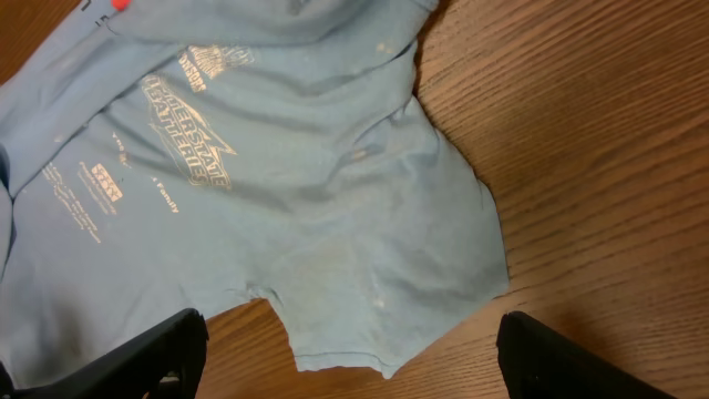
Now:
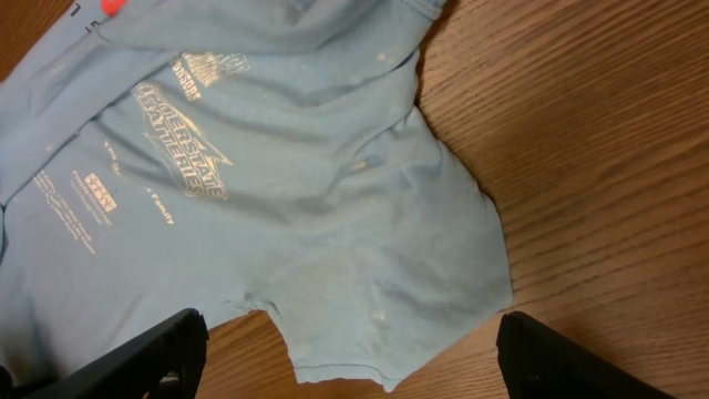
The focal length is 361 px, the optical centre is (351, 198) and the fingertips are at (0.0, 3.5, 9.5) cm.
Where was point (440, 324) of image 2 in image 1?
[438, 310]
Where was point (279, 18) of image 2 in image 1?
[282, 8]
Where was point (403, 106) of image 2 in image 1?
[402, 96]
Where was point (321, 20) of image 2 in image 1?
[323, 10]
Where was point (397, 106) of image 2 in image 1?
[395, 96]
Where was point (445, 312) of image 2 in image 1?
[442, 298]
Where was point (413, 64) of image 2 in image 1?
[411, 55]
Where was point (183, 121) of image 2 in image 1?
[188, 112]
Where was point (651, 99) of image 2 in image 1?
[641, 87]
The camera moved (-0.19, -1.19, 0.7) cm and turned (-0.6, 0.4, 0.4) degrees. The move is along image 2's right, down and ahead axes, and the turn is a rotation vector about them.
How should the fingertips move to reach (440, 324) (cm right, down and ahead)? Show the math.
Match in image 1: (438, 310)
Lens distortion: small
With the camera's turn undone = (438, 310) rotated by (0.6, -0.4, -0.4) degrees = (436, 305)
Parallax in y = 305 - 324 = -19 px
Pixels from centre = 305 - 198 = 107 px
Depth = (focal length * move down - pixels from centre * move ahead) / parallax = (361 * (-1.19) - 107 * 0.7) / (-19) = (-429.59 - 74.9) / (-19) = -504.49 / (-19) = 26.6 cm
Right of the camera = (x - centre x) * depth / focal length = (440 - 351) * 26.6 / 361 = 6.6 cm
Down from the camera = (y - centre y) * depth / focal length = (324 - 198) * 26.6 / 361 = 9.3 cm
From the fingertips = (right, down, depth) - fingertips = (6.6, 9.3, 26.6) - (0.0, 3.5, 9.5) = (6.6, 5.8, 17.1) cm
Would closing now pinch that exact spot? no
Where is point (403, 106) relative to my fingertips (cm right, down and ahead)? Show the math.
Match in image 1: (402, 96)
Lens distortion: small, but the shift is too small to rely on once the turn is undone
Depth by eye ~ 23.2 cm
Right of the camera = (x - centre x) * depth / focal length = (403 - 351) * 23.2 / 361 = 3.3 cm
Down from the camera = (y - centre y) * depth / focal length = (106 - 198) * 23.2 / 361 = -5.9 cm
From the fingertips = (right, down, depth) - fingertips = (3.3, -5.9, 23.2) - (0.0, 3.5, 9.5) = (3.3, -9.4, 13.7) cm
Would closing now pinch that exact spot? no
